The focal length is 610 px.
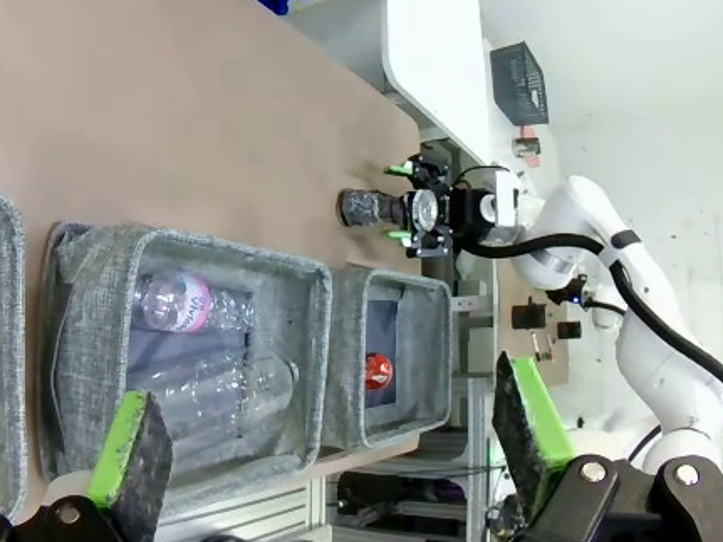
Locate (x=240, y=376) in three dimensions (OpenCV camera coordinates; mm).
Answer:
(-126, 113, 629)

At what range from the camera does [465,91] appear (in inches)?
56.95

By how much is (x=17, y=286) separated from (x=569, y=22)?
250.6cm

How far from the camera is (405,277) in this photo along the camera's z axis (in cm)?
83.3

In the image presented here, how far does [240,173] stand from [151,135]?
13.6 cm

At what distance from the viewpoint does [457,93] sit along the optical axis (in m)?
1.397

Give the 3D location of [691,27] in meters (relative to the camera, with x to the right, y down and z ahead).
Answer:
(1.450, -1.006, 2.207)

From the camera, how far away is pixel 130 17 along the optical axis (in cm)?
53.1

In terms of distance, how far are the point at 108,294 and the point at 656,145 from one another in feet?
10.923

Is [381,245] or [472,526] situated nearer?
[381,245]

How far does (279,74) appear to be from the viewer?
748mm

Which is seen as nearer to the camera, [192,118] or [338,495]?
[192,118]

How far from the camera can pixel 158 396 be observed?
53.1cm

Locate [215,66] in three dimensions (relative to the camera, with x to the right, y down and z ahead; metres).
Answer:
(-0.161, -0.229, 0.640)

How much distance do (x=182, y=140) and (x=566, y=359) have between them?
2509 millimetres

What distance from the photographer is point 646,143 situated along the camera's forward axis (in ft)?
10.226

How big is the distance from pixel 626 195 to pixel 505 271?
164.9cm

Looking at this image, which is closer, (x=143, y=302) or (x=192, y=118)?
(x=143, y=302)

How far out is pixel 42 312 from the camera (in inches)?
17.16

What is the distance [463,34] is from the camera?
1.498m

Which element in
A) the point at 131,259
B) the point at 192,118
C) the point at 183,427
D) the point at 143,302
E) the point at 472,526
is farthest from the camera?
the point at 472,526

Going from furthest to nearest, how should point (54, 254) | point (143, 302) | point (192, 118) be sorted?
point (192, 118)
point (143, 302)
point (54, 254)

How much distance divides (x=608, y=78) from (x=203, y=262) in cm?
275.0
